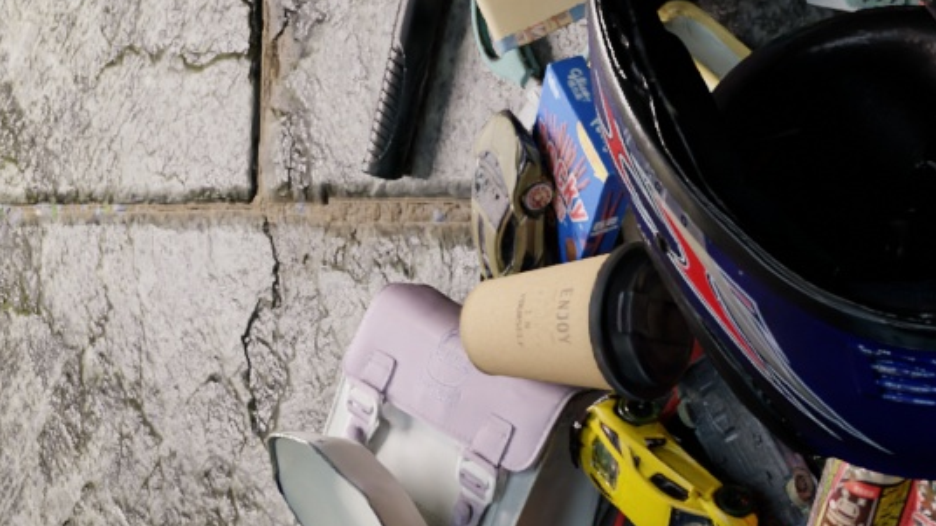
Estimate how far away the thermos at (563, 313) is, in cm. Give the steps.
Edges: (458, 325), (690, 326)
True size parallel to the image plane ≈ 13.8 cm
Size in pixels = √((690 - 458)² + (326 - 325)²) = 232 px
Focal length ≈ 1600 px
Depth = focal length × true size / size in pixels = 1600 × 13.8 / 232 = 95.2 cm
